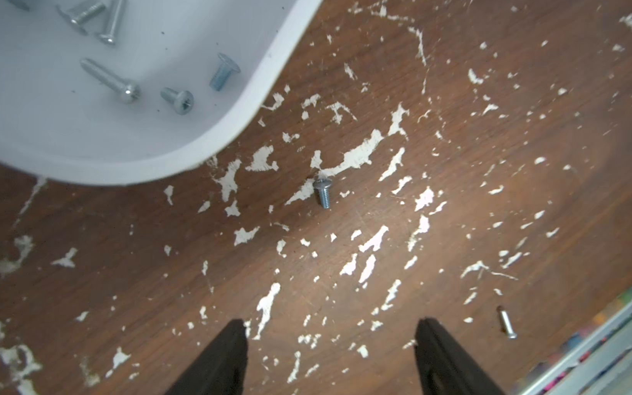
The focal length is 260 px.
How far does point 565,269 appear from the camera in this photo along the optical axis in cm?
20.0

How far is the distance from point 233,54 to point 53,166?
8.7 centimetres

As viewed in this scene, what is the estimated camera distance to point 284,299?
0.525 ft

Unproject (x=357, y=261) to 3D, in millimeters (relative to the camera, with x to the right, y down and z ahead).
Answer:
(26, 37, 164)

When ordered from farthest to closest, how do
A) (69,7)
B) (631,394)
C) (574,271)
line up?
(631,394), (574,271), (69,7)

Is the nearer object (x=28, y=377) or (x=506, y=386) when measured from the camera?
(x=28, y=377)

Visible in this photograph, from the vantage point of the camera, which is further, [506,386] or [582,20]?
[506,386]

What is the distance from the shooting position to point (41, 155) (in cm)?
7.1

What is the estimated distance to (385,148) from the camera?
0.15 m

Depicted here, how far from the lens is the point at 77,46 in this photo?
11.8cm

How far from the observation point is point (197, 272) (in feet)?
0.48

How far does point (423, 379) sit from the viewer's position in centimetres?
8.9

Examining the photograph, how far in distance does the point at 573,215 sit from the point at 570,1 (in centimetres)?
14.4

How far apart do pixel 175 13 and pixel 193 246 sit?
0.355 ft

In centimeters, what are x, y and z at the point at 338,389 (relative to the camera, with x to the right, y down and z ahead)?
(1.5, 11.9, 17.8)

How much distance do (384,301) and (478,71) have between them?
15.2 centimetres

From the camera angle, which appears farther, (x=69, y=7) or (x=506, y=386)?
(x=506, y=386)

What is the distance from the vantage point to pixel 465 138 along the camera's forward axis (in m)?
0.16

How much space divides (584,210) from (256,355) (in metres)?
0.26

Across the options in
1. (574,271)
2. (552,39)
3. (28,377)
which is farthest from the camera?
(574,271)

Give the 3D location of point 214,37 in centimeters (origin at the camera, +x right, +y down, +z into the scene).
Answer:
(-4.9, -7.3, 12.6)

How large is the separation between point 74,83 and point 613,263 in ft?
1.26

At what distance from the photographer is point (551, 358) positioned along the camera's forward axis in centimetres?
21.6
